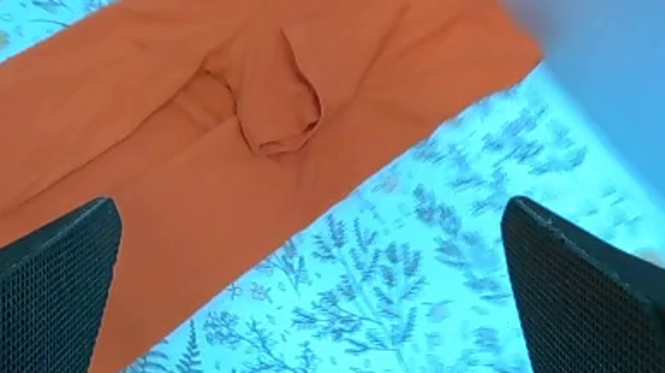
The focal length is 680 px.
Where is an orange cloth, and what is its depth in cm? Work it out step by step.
Pixel: (236, 95)
Edge pixels: (57, 34), (214, 293)
Span in pixels = √((214 − 57)² + (293 − 34)²) = 303 px
Actual span ≈ 22.2 cm
Distance = focal length × actual span / span in pixels = 680 × 22.2 / 303 = 49.8 cm
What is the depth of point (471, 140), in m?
0.532
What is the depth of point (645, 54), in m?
0.475
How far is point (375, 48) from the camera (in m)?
0.527
